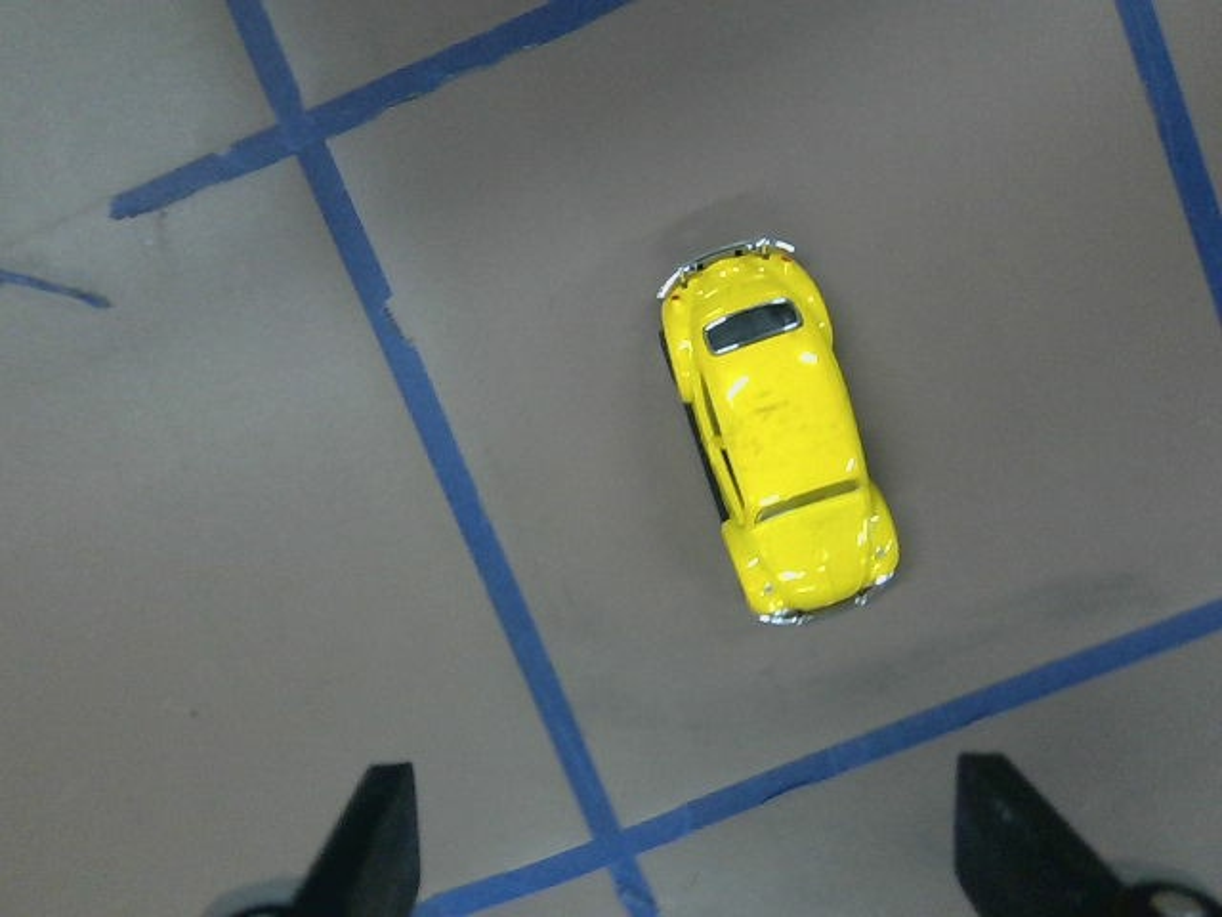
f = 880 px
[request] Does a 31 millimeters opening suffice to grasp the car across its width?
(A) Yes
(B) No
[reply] B
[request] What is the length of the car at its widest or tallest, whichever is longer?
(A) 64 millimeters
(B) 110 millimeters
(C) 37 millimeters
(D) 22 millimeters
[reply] B
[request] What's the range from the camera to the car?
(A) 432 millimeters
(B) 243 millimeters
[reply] B
